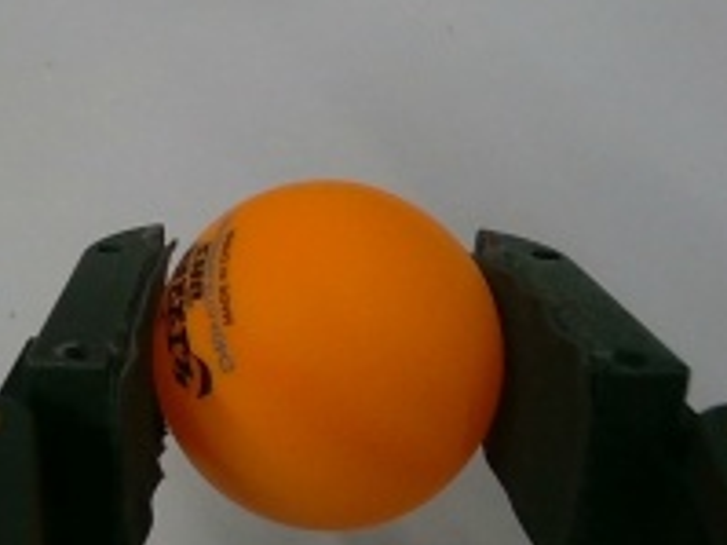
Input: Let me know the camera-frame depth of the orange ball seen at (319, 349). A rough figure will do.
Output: roughly 7 cm
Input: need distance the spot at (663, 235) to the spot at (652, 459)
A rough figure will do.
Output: roughly 11 cm
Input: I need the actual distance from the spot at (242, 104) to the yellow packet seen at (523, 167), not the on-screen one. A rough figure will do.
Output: not found
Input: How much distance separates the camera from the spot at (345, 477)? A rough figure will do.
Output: roughly 8 cm
